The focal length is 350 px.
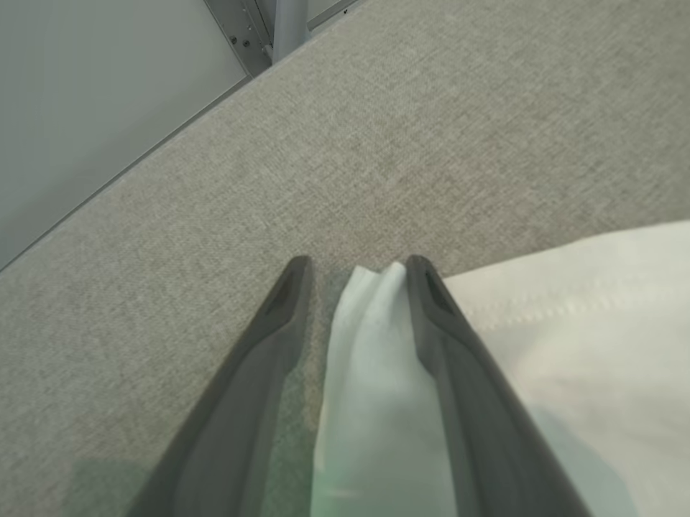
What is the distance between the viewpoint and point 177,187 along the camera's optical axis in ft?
0.426

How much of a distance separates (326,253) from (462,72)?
8.2 centimetres

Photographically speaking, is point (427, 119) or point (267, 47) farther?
point (267, 47)

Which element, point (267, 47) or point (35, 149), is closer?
point (35, 149)

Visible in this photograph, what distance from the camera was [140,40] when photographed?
0.328 m

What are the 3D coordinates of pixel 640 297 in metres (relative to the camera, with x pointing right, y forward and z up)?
(0.077, 0.088, -0.010)

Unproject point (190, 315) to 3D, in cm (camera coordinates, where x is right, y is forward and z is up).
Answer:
(-4.7, 10.9, -1.8)

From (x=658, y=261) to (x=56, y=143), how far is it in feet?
1.611

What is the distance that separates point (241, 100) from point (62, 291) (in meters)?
0.097

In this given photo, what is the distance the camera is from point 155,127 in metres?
0.421

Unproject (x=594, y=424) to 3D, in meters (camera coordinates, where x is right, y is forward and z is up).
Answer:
(0.061, 0.083, -0.041)

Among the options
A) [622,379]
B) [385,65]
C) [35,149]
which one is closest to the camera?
[622,379]

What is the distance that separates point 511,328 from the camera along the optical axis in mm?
92

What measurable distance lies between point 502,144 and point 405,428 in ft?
0.291

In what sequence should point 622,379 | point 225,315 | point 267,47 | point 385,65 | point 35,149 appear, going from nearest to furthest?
point 622,379 → point 225,315 → point 385,65 → point 35,149 → point 267,47

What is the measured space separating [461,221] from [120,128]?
43.5cm

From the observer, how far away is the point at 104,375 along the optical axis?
0.355 feet

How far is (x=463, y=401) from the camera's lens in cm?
6.7

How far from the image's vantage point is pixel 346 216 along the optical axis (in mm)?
110

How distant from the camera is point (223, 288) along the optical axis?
11.0cm

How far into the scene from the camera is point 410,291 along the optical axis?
3.68 inches

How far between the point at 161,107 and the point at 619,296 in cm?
46.8

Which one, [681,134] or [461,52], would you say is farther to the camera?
[461,52]
